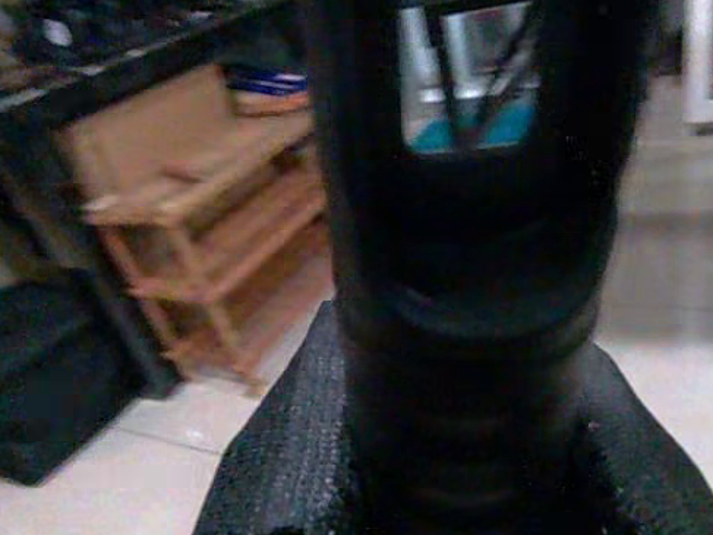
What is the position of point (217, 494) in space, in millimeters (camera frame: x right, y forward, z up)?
(-14, 62, -23)

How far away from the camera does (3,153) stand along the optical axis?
3.602 ft

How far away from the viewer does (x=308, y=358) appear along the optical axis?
7.6 cm

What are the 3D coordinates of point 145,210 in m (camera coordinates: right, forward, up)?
(-0.372, 1.081, 0.101)

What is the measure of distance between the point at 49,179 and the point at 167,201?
230 millimetres

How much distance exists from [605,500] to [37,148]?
122.0cm

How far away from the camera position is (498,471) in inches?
2.26

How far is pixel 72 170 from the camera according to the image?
1.155 meters

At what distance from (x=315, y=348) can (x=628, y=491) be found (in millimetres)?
40

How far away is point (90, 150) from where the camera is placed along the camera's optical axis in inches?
46.73

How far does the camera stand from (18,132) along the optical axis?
1.073m

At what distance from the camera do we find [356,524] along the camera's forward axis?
2.39 inches

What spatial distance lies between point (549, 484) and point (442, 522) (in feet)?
0.039

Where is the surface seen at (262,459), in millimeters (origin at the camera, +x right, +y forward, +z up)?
(-10, 62, -20)

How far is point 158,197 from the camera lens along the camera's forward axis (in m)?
1.116

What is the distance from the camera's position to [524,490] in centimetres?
6.0
